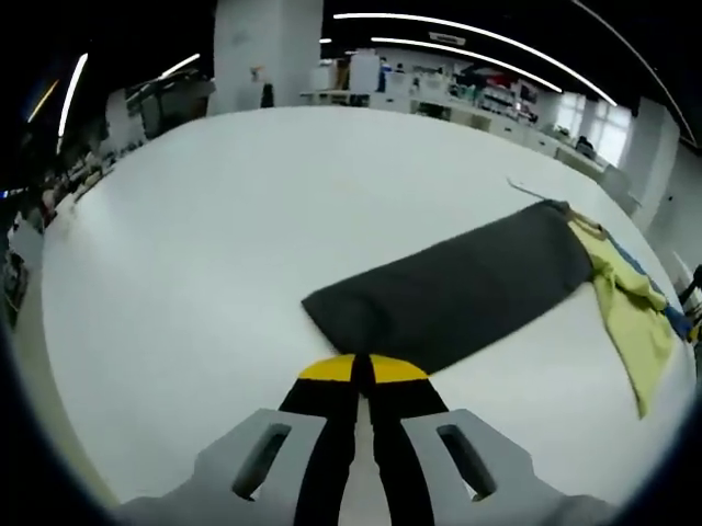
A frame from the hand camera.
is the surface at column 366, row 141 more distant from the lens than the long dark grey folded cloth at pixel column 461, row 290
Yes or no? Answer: Yes.
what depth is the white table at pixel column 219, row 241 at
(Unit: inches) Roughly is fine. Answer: 8
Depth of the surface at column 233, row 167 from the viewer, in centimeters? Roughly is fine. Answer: 35
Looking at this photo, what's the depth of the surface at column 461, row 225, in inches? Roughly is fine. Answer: 9
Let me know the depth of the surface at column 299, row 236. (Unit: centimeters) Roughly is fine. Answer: 21
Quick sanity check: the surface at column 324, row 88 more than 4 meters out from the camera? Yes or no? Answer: No.
